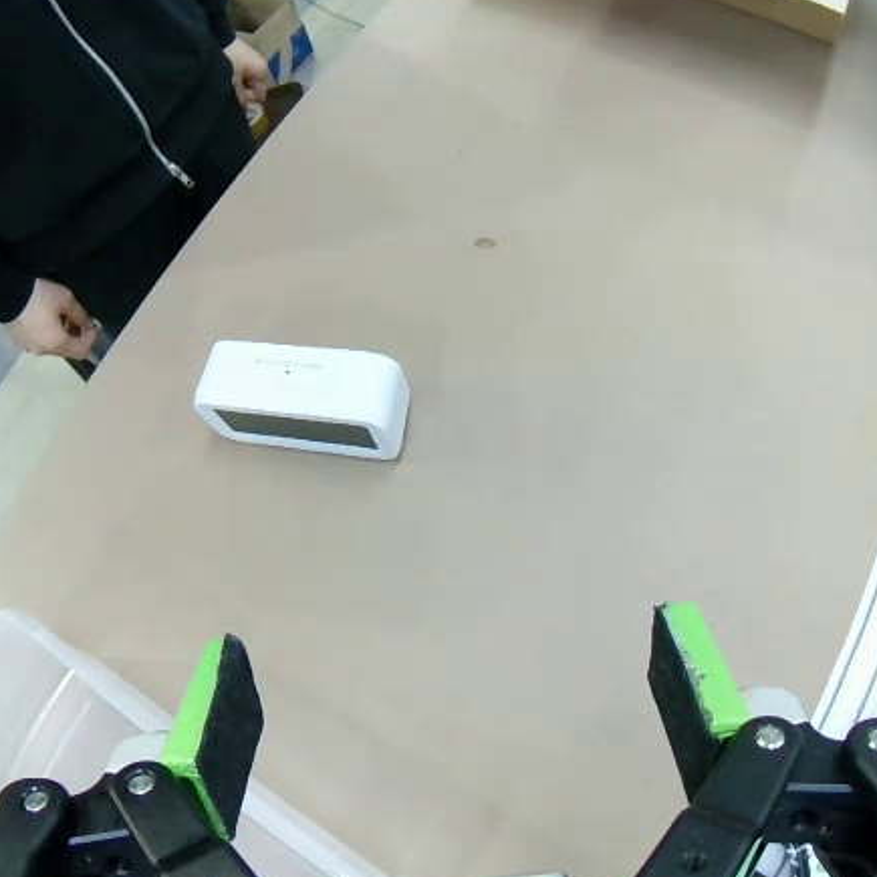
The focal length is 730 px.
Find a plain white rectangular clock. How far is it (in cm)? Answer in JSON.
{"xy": [303, 398], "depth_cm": 45.0}
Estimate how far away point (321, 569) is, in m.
0.48
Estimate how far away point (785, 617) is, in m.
0.42
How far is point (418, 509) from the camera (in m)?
0.49
